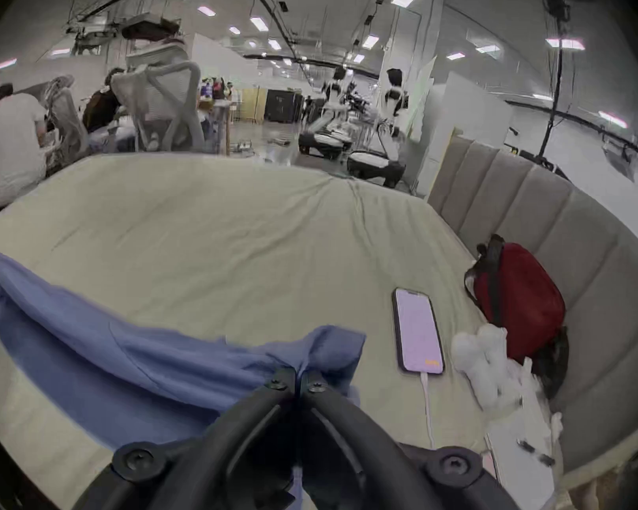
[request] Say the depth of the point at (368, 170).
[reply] Approximately 257 centimetres.
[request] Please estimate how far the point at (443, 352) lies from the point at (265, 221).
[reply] Approximately 44 centimetres.
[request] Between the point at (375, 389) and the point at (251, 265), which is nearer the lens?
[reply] The point at (375, 389).
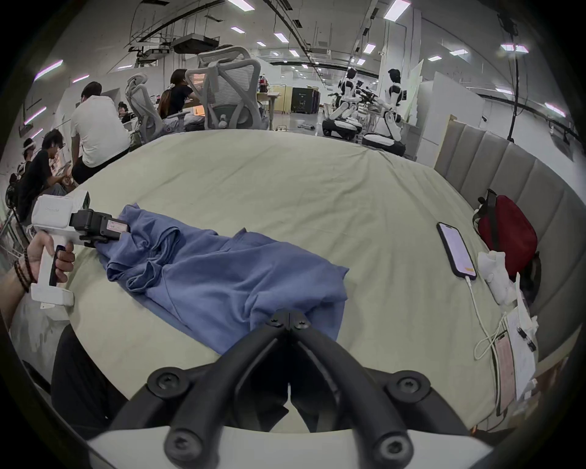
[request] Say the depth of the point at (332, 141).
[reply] Approximately 80 centimetres.
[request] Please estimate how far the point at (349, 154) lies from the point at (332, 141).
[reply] Approximately 21 centimetres.
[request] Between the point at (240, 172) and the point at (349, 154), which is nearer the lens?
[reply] The point at (240, 172).
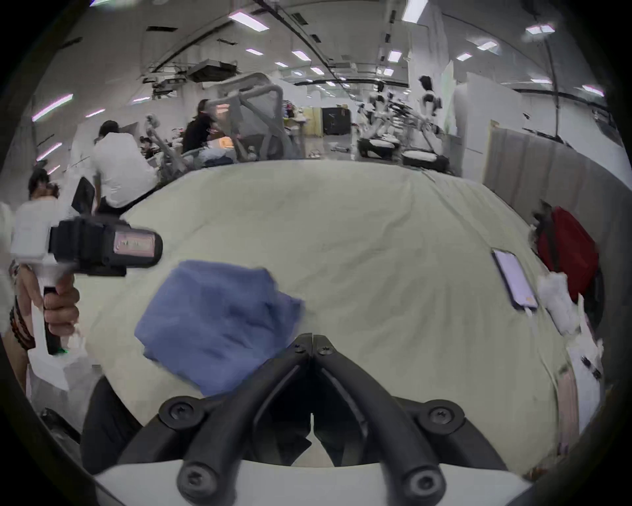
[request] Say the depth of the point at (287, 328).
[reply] Approximately 20 centimetres.
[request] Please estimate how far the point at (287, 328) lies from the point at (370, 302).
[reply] Approximately 12 centimetres.
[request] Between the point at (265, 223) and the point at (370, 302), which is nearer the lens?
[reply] The point at (370, 302).
